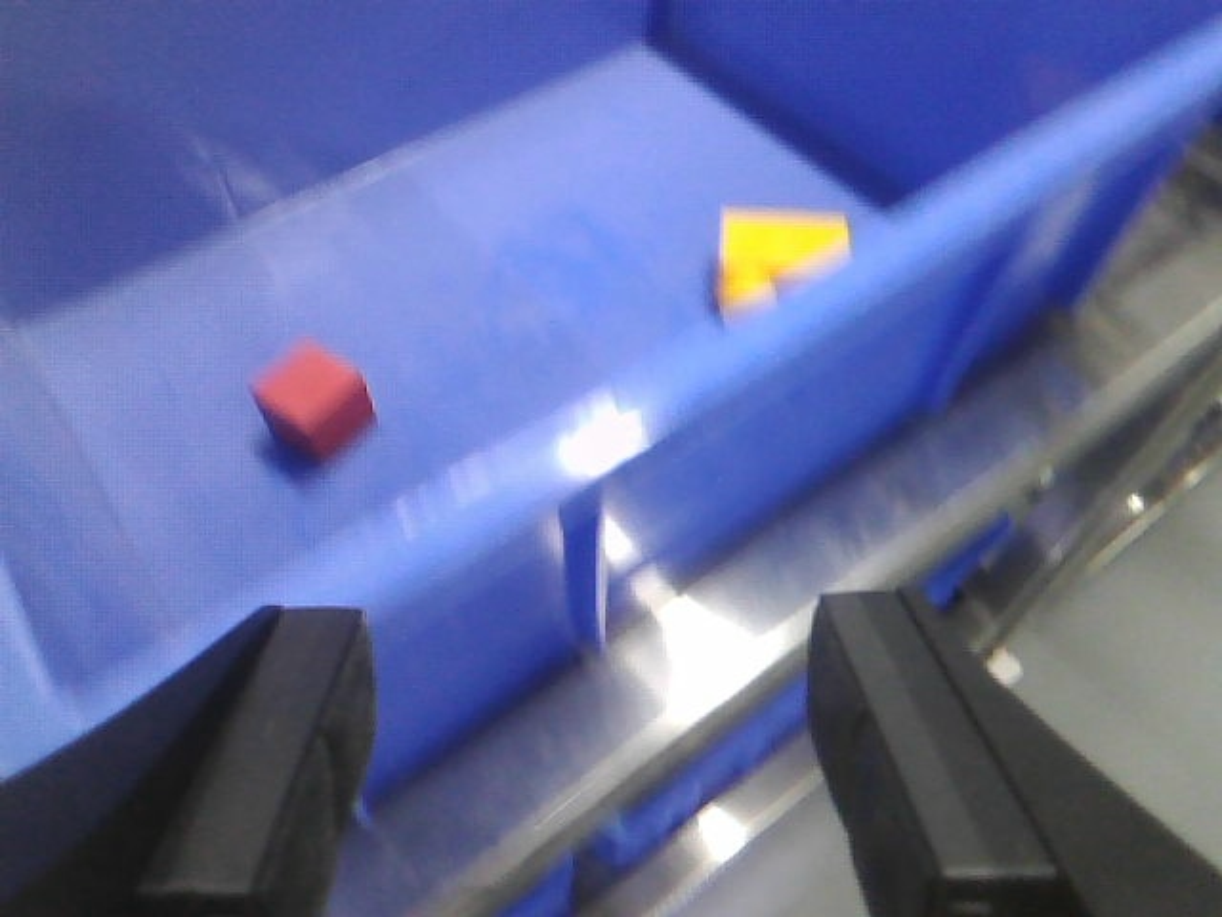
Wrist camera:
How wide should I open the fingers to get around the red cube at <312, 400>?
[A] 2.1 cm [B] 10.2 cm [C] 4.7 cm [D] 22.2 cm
C
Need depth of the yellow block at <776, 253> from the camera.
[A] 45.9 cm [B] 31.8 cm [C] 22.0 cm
A
